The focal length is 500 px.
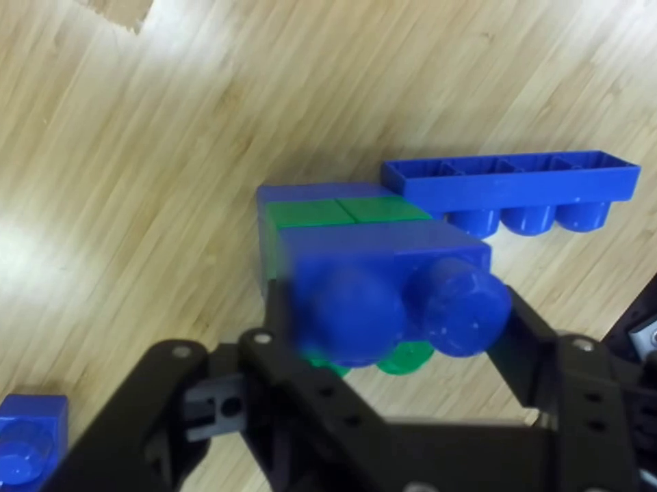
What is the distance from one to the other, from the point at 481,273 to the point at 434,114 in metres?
0.145

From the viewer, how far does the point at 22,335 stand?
0.255 m

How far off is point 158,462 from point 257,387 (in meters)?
0.028

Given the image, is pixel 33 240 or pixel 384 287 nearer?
pixel 384 287

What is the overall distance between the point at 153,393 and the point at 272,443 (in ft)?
0.091

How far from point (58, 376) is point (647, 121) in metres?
0.358

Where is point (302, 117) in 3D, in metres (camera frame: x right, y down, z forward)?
(-0.013, -0.064, 0.252)

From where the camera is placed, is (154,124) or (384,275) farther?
(154,124)

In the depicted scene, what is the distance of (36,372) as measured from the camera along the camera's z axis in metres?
0.263

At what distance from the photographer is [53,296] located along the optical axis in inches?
9.94

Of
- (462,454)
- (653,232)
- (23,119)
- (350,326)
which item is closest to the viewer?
(462,454)

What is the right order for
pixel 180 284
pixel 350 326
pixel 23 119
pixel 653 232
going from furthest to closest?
1. pixel 653 232
2. pixel 180 284
3. pixel 23 119
4. pixel 350 326

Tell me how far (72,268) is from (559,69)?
10.82 inches

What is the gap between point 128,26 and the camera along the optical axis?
8.77 inches

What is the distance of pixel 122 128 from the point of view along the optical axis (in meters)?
0.235

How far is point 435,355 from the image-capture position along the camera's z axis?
316 mm

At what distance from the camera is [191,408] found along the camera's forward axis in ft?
0.351

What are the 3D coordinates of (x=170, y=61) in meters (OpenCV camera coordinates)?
(-0.074, -0.086, 0.231)

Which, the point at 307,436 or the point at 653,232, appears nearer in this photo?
the point at 307,436

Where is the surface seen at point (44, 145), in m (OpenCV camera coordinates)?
(-0.134, -0.047, 0.230)

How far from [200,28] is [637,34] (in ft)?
0.749

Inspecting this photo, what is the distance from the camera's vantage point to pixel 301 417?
90mm

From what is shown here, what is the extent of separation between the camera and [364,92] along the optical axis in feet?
0.837
